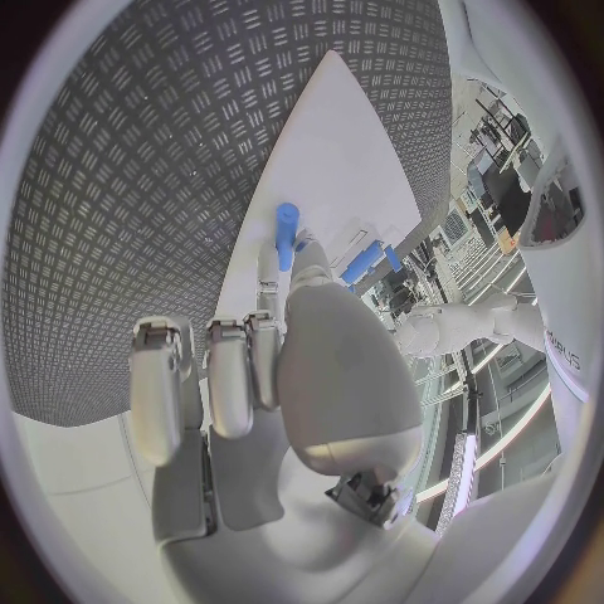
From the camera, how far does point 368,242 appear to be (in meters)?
0.191

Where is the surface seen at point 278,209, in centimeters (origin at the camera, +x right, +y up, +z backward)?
(-1.1, 4.7, -10.2)

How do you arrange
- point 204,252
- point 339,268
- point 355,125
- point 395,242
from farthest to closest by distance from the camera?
point 395,242
point 339,268
point 204,252
point 355,125

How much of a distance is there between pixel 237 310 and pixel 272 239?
95mm

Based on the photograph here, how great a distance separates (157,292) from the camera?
0.102m

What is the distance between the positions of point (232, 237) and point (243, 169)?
0.042 m

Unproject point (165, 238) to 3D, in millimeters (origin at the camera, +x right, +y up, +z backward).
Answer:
(-75, 29, -78)

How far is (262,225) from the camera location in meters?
0.113

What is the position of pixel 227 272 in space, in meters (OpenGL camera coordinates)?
(-0.057, 0.019, -0.134)

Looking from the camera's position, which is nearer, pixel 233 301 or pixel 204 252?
pixel 204 252

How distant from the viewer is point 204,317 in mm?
169

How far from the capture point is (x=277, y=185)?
3.62 inches

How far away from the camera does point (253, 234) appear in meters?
0.116

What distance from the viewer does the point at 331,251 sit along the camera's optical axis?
0.623 ft

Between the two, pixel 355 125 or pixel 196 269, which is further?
pixel 196 269

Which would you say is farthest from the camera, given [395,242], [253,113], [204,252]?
[395,242]

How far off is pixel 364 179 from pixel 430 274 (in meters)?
0.793

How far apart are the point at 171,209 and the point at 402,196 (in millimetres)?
236

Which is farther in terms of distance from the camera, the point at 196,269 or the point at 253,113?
the point at 196,269

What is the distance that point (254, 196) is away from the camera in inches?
3.61

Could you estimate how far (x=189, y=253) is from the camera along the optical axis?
0.317 ft

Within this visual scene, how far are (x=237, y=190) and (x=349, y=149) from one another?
0.074m

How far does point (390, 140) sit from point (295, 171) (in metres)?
0.085
